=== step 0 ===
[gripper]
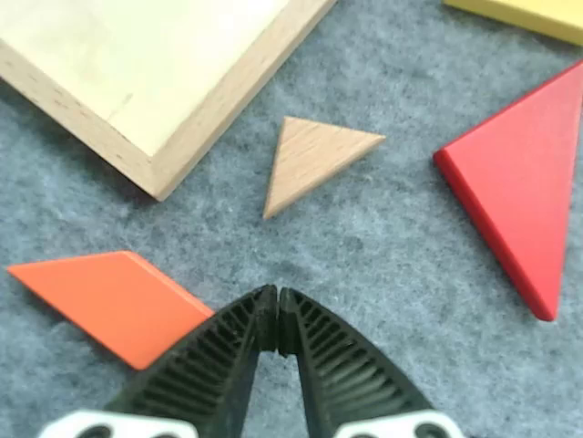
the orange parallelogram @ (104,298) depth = 118mm
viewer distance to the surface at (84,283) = 118mm
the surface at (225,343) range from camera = 97mm
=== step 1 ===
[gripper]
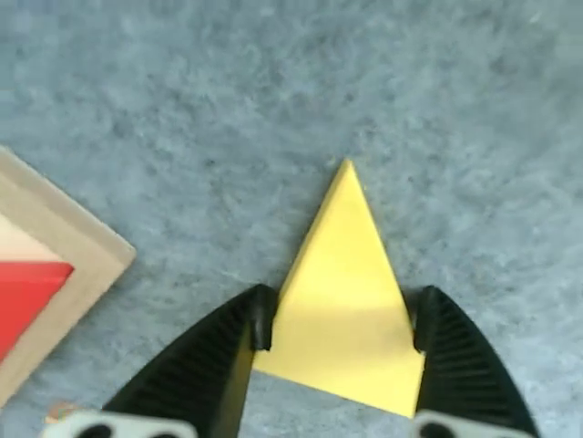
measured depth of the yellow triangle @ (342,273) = 105mm
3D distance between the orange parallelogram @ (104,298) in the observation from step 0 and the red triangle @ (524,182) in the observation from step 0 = 138mm
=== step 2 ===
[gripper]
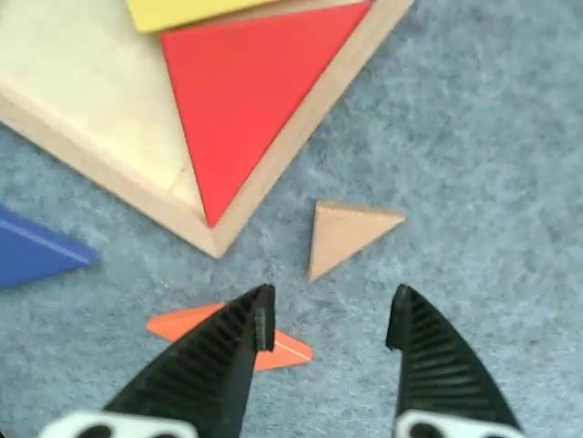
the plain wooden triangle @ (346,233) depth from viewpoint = 160mm
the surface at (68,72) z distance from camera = 145mm
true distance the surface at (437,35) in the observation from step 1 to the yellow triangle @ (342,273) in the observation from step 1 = 58mm
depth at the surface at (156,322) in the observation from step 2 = 179mm
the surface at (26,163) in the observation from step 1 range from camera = 106mm
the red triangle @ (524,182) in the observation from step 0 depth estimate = 140mm
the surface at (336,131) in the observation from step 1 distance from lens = 97mm
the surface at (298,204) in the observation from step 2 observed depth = 166mm
